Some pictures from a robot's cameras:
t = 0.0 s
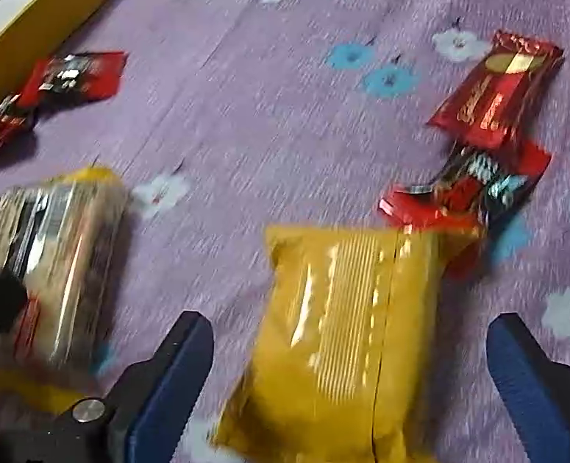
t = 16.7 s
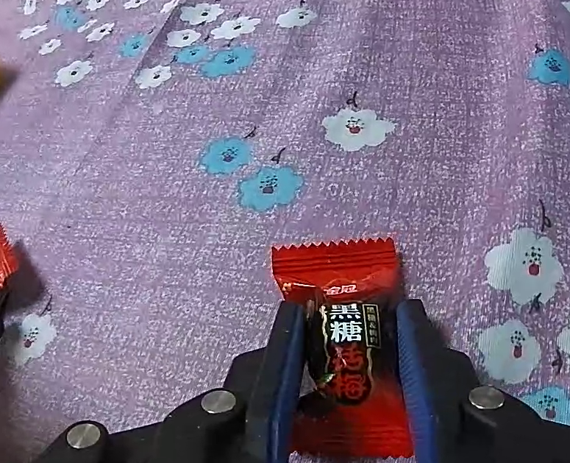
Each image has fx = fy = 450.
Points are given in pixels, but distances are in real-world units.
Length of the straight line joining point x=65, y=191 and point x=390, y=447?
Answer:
About 167 millimeters apart.
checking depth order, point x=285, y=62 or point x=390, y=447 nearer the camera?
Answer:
Point x=390, y=447 is closer.
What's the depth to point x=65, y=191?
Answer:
Roughly 188 millimeters from the viewpoint.
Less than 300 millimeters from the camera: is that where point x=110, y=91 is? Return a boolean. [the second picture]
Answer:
True
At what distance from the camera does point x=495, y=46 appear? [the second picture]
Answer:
About 181 millimeters from the camera.
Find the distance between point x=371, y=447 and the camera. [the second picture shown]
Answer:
That's 105 millimeters.
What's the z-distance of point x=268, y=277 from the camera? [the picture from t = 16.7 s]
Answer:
Around 145 millimeters.
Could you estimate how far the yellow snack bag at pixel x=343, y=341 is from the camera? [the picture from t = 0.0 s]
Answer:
Looks like 107 millimeters.
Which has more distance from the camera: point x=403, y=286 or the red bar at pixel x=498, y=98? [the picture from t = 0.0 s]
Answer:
The red bar at pixel x=498, y=98.
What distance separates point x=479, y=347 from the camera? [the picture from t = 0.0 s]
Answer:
124 millimeters.
